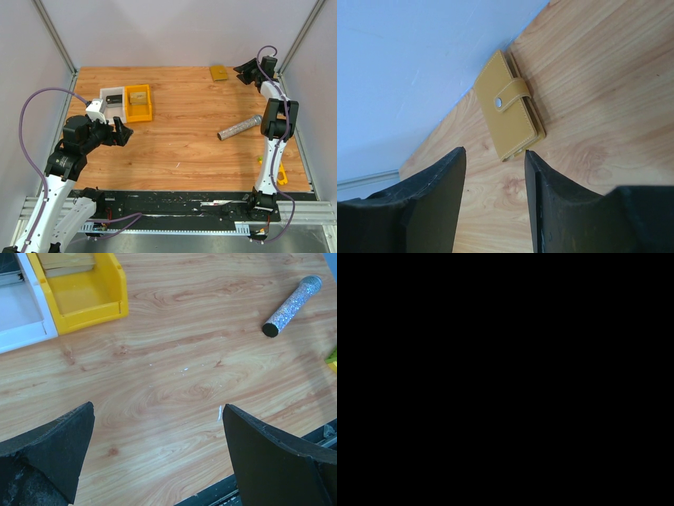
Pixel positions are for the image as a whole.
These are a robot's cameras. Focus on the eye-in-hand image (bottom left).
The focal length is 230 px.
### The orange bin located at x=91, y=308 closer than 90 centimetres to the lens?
Yes

